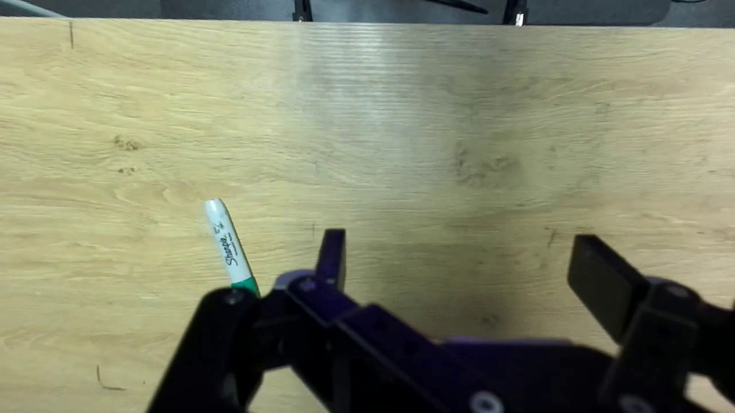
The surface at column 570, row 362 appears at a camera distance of 3.6 in.
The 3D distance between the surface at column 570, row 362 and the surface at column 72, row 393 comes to 22.4 in.
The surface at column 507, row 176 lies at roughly 16.4 in from the camera.
